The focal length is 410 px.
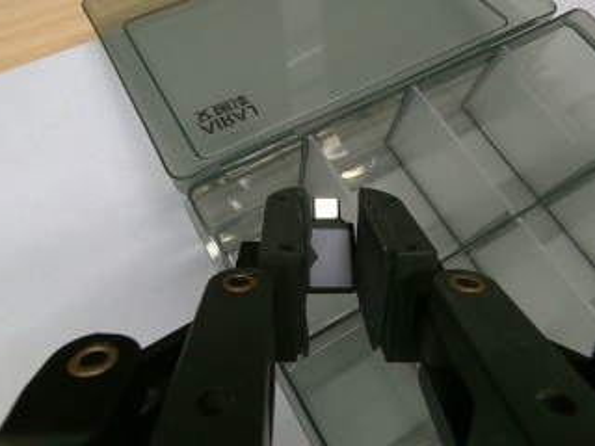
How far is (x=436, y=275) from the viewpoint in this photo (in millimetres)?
74

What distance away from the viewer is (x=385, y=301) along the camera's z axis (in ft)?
0.263

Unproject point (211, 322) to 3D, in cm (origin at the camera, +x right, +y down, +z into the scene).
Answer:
(-1.3, 1.5, 6.2)

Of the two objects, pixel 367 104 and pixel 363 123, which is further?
pixel 363 123

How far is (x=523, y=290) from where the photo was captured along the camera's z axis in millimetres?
157

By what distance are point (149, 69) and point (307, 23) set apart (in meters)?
0.089

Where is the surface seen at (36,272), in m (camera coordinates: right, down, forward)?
(-0.107, 0.020, 0.167)

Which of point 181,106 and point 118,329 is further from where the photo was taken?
point 181,106

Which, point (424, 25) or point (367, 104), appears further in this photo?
point (424, 25)

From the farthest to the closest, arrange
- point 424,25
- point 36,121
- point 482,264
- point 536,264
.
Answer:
point 424,25
point 36,121
point 482,264
point 536,264

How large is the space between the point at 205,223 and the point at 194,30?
13.1 centimetres

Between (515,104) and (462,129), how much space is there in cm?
3.1

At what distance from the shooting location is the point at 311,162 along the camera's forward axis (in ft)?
0.520

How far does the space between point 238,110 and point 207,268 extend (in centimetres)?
7.9

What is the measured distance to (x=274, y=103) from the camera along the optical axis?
0.657ft

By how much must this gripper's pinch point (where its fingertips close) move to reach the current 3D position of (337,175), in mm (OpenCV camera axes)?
(2, -19, 32)

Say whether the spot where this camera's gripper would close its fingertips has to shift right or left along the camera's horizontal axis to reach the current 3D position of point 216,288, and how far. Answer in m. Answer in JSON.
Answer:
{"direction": "left", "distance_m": 0.026}

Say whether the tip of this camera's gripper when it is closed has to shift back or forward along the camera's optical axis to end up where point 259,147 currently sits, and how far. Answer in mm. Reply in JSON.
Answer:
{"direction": "forward", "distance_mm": 36}

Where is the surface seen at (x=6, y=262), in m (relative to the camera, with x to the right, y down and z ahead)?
(-0.120, 0.017, 0.168)

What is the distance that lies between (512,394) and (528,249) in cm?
11.0

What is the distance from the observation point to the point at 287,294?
8.0 centimetres

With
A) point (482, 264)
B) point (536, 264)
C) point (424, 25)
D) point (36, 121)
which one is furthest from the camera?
point (424, 25)

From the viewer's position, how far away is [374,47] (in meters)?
0.218

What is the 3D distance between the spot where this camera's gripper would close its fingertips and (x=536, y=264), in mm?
82

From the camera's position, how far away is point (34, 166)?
0.184m

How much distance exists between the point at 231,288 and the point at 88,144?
155mm

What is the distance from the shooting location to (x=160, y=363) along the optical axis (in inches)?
2.65
